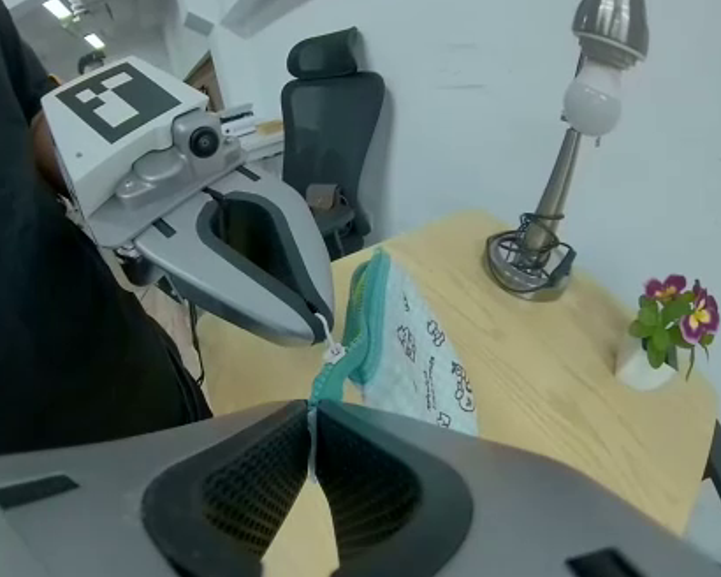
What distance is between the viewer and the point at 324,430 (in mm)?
102

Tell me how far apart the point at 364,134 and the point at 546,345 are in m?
0.78

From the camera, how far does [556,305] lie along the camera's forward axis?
37.7cm

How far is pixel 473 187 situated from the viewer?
715 mm

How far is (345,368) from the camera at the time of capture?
133 millimetres

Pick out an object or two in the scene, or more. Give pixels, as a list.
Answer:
- pouch [424, 352]

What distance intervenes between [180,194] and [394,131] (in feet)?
2.94

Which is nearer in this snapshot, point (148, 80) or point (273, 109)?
point (148, 80)

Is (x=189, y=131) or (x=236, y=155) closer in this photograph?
(x=189, y=131)

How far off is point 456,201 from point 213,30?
1983 mm

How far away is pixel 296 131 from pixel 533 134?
0.88 meters

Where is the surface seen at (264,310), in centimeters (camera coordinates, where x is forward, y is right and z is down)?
(11.3, -4.2, 1.0)

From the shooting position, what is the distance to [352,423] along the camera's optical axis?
92mm

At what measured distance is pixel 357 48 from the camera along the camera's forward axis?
724mm

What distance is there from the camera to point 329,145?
902 millimetres

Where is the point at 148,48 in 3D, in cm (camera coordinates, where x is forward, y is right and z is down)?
(203.1, -272.0, -326.8)

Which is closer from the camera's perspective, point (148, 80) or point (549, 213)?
point (148, 80)

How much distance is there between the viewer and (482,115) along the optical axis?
22.84 inches
